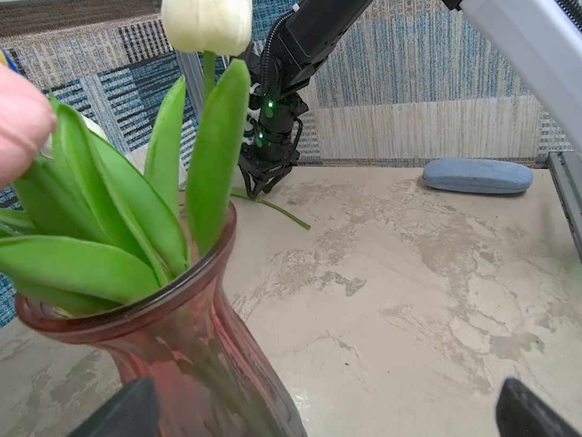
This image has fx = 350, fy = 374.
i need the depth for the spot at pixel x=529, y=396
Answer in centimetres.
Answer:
8 cm.
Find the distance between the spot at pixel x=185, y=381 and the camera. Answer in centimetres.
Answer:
19 cm.
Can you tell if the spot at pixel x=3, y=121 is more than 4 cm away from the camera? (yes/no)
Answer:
Yes.
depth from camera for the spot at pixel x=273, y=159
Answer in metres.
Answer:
0.60 m.
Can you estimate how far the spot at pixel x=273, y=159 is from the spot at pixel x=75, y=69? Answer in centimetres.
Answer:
37 cm.
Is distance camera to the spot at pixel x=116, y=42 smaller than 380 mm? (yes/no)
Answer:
No.
